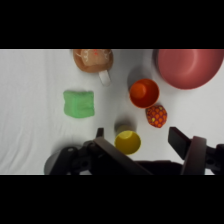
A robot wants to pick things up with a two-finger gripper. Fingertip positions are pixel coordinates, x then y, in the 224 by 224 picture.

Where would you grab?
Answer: [[133, 106], [149, 77]]

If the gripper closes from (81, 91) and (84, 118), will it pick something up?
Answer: Yes

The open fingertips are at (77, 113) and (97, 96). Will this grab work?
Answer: No

